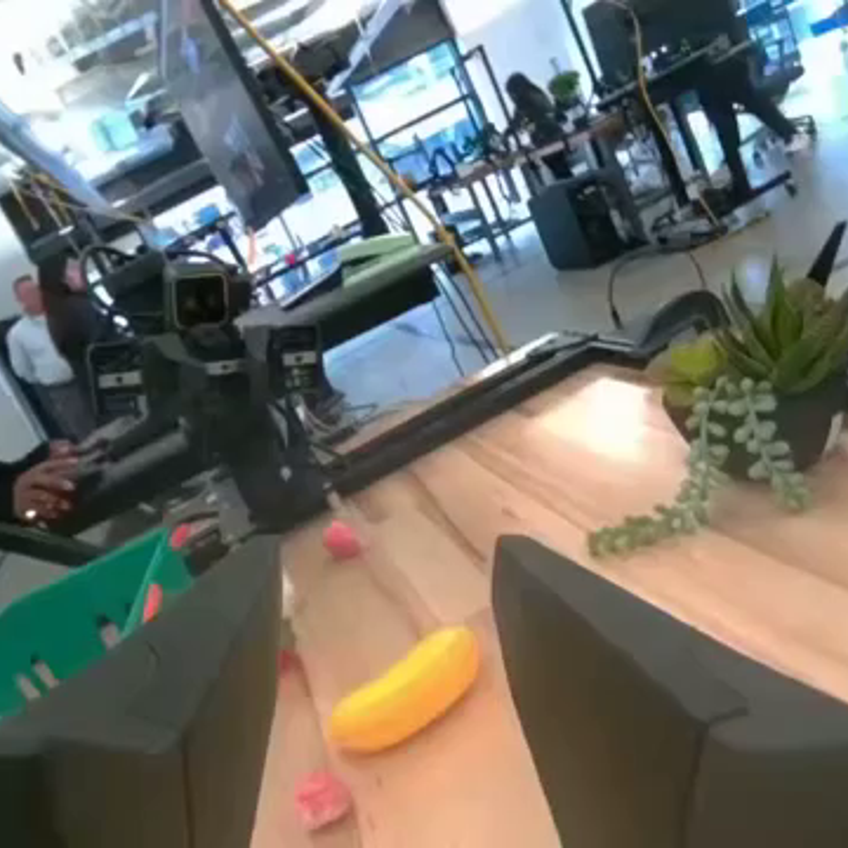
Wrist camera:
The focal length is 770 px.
Operator: Please work out how wide the banana is. Report lengths in centimetres. A rough figure will do. Reply in plain English.
Robot: The banana is roughly 3 centimetres across.
Operator: The banana, length end to end, in centimetres? A rough figure will do. Reply in plain English.
Robot: In the real world, the longest dimension of the banana is about 9 centimetres.
Operator: Where along the depth axis is the banana, counting from the camera, in centimetres? A rough figure will do. Reply in plain English.
Robot: From the viewpoint of this photo, the banana is 39 centimetres away.
